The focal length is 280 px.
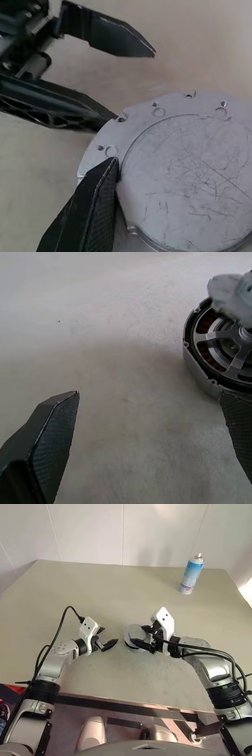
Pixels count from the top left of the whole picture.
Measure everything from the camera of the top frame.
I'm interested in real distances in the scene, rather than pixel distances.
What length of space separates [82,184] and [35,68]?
0.11 meters

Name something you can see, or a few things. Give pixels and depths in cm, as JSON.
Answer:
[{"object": "lid", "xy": [190, 183], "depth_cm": 9.4}]

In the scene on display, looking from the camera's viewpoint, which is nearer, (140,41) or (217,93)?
(217,93)

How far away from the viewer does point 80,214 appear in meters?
0.07

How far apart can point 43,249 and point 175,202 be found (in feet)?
0.14

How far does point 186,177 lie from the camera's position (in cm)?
9.5

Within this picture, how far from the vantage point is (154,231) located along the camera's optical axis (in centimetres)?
8.7

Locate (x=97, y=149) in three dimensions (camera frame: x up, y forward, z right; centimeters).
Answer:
(-0.9, 11.1, -1.0)

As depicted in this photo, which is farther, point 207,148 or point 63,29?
point 63,29

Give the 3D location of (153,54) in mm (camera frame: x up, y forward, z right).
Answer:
(46, 179, 18)

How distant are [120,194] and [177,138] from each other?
0.03 m

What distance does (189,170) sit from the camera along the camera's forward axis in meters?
0.10

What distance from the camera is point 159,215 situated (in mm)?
90

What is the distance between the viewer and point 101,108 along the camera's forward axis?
0.14 m

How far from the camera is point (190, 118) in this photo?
10.8cm

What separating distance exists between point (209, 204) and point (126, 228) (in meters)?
0.03

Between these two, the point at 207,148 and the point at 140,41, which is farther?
the point at 140,41

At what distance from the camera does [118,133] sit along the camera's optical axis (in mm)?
113
